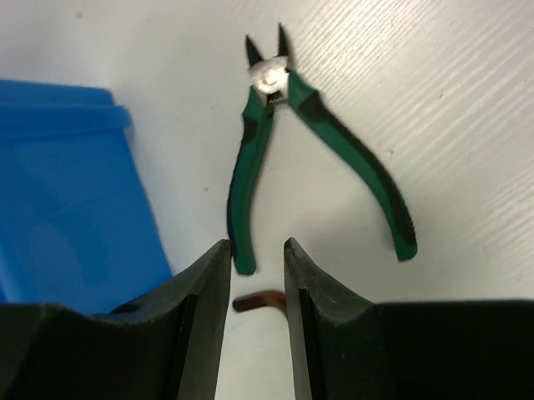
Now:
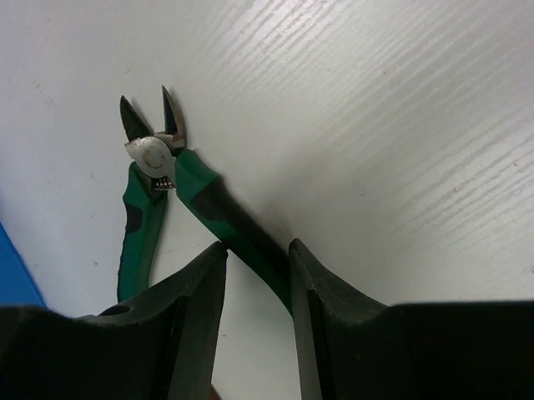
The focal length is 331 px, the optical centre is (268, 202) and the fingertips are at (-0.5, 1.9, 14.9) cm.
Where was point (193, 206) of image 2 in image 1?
[302, 110]
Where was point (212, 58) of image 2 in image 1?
out of view
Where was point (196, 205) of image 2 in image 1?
[304, 110]
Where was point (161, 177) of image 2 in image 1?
[275, 92]
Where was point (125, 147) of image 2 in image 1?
[247, 71]
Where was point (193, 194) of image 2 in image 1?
[300, 102]
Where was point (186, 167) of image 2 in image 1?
[295, 81]
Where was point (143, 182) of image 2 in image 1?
[259, 99]
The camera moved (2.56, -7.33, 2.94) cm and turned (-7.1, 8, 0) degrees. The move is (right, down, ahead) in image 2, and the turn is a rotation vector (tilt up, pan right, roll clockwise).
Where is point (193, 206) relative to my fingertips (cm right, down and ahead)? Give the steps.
In image 1: (302, 110)
Lens distortion: small
With the camera's turn undone = (302, 110) rotated by (7.1, -8, 0) degrees = (256, 64)
Parallax in y = 64 - 206 = -142 px
Pixels from centre = 64 - 202 = -138 px
Depth = (focal length * move down - pixels from centre * move ahead) / parallax = (331 * (-7.33) - (-138) * 2.94) / (-142) = (-2426.23 - (-405.72)) / (-142) = -2020.51 / (-142) = 14.2 cm
Right of the camera = (x - centre x) * depth / focal length = (193 - 268) * 14.2 / 331 = -3.2 cm
Down from the camera = (y - centre y) * depth / focal length = (206 - 202) * 14.2 / 331 = 0.2 cm
From the fingertips = (right, down, depth) - fingertips = (-3.2, 0.2, 14.2) - (-0.5, 1.9, 14.9) = (-2.7, -1.7, -0.7) cm
Between the fingers? maybe
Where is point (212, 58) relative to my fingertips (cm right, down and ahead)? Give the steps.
In image 1: out of view, so can't triangulate
Estimated depth ~ 13.3 cm
Right of the camera = (x - centre x) * depth / focal length = (212 - 268) * 13.3 / 331 = -2.3 cm
Down from the camera = (y - centre y) * depth / focal length = (58 - 202) * 13.3 / 331 = -5.8 cm
From the fingertips = (right, down, depth) - fingertips = (-2.3, -5.8, 13.3) - (-0.5, 1.9, 14.9) = (-1.8, -7.7, -1.6) cm
Between the fingers? no
